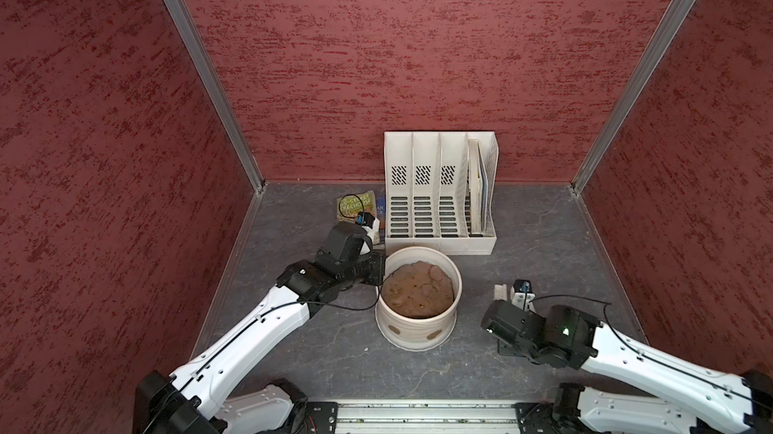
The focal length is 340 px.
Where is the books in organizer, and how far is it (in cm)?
(478, 182), 91.8 cm
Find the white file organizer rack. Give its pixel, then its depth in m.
(441, 188), 1.164 m
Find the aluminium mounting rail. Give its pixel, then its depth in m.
(364, 427), 0.753 m
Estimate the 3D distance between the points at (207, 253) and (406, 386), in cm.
65.7
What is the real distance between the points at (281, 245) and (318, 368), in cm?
40.8
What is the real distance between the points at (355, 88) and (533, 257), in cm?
74.4
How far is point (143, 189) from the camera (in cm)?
72.2
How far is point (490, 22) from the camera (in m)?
0.835
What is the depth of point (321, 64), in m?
0.924
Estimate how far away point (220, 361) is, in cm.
43.1
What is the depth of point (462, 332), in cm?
89.1
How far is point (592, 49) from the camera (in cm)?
89.2
